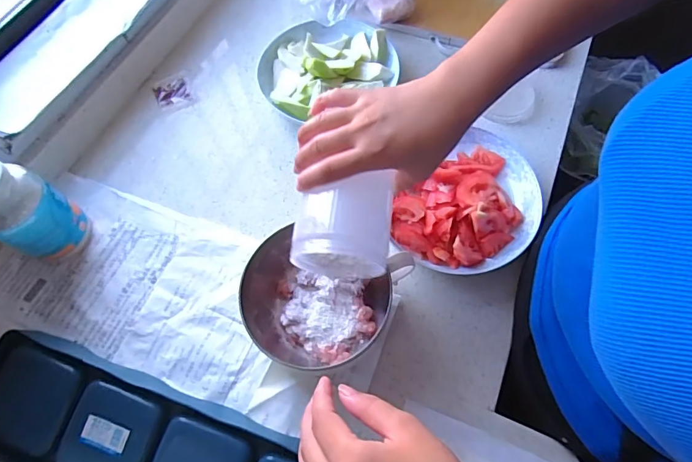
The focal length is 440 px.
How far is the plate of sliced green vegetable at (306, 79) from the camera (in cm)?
62.8
